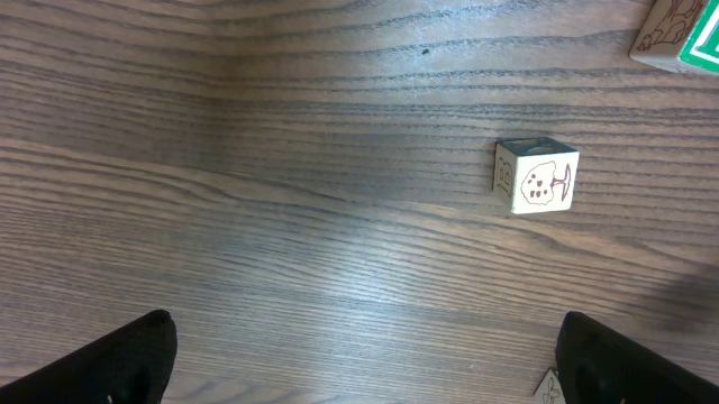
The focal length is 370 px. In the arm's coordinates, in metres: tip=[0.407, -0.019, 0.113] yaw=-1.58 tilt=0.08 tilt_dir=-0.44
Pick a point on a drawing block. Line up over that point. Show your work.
Drawing block: pixel (535, 162)
Where the gripper would land: (353, 183)
Error right in the picture ~ 0.086 m
Error up in the picture ~ 0.021 m
Picture right, in the arm's axes = (cos(yaw), sin(yaw)) = (cos(-1.58), sin(-1.58)) = (-0.009, -1.000)
Picture up, in the arm's axes = (-sin(yaw), cos(yaw)) = (1.000, -0.009)
Move = error right * picture right + error up * picture up = 0.086 * (-0.009, -1.000) + 0.021 * (1.000, -0.009) = (0.020, -0.086) m
New position = tip + move = (0.407, -0.019) + (0.020, -0.086) = (0.427, -0.105) m
Distance to move = sqrt(0.020**2 + (-0.086)**2) = 0.088 m
Lined up to begin with (within 0.02 m)? 0.088 >= 0.02, so no
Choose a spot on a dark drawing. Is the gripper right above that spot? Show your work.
Dark drawing: pixel (670, 33)
Where the gripper would land: (353, 183)
Error right in the picture ~ 0.141 m
Error up in the picture ~ 0.078 m
Picture right, in the arm's axes = (cos(yaw), sin(yaw)) = (cos(-1.58), sin(-1.58)) = (-0.009, -1.000)
Picture up, in the arm's axes = (-sin(yaw), cos(yaw)) = (1.000, -0.009)
Move = error right * picture right + error up * picture up = 0.141 * (-0.009, -1.000) + 0.078 * (1.000, -0.009) = (0.077, -0.142) m
New position = tip + move = (0.407, -0.019) + (0.077, -0.142) = (0.484, -0.161) m
Distance to move = sqrt(0.077**2 + (-0.142)**2) = 0.162 m
Lined up (within 0.02 m)? 0.162 >= 0.02, so no
